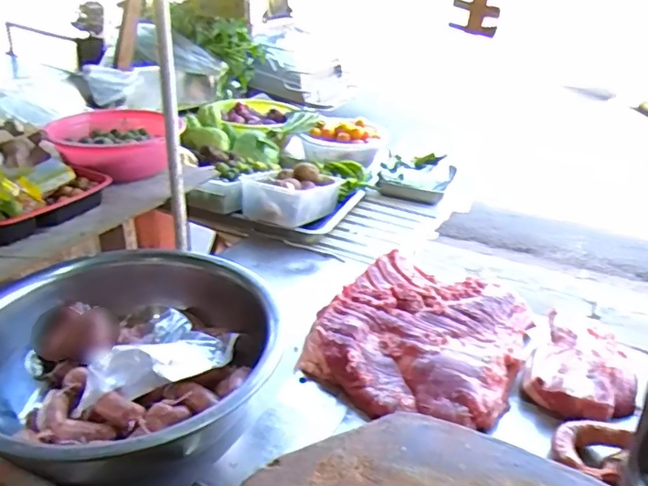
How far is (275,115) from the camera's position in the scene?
163.7 cm

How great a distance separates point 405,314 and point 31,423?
510 mm

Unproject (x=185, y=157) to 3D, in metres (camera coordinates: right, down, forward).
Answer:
(-0.296, -0.184, 1.204)

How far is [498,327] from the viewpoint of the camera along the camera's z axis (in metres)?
0.824

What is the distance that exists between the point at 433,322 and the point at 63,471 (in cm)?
51.0

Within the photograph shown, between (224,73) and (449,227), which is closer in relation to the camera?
(224,73)

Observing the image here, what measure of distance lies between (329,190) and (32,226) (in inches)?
23.76

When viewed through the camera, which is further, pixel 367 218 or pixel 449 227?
pixel 449 227

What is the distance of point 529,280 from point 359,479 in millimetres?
2225

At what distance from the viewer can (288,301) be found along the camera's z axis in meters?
1.026

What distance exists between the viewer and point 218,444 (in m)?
0.656

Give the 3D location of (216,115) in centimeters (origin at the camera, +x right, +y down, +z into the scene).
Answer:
(-28.1, -33.5, 146.2)

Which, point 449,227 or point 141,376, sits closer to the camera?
point 141,376

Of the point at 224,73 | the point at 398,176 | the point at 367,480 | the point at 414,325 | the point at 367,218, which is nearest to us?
the point at 367,480

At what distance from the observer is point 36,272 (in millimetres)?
798

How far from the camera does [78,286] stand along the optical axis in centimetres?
77.9

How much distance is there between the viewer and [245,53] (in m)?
1.588

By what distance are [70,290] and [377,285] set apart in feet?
1.536

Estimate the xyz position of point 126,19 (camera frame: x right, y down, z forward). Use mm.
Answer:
(-477, -542, 1364)

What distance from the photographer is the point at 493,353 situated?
2.557 feet

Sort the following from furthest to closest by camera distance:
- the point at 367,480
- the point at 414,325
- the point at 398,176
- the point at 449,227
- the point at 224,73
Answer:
1. the point at 449,227
2. the point at 224,73
3. the point at 398,176
4. the point at 414,325
5. the point at 367,480

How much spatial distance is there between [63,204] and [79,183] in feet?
0.160

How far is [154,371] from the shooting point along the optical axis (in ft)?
1.943
